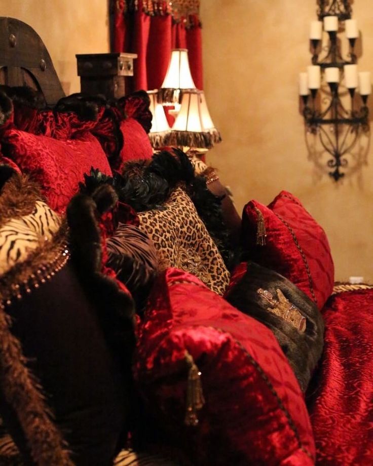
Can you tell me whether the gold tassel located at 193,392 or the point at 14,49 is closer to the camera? the gold tassel located at 193,392
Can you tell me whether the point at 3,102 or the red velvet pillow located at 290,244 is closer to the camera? the point at 3,102
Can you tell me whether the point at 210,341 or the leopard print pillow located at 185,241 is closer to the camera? the point at 210,341
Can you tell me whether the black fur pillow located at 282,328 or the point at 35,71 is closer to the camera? the black fur pillow located at 282,328
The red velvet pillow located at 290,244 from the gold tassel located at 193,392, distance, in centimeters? 134.2 centimeters
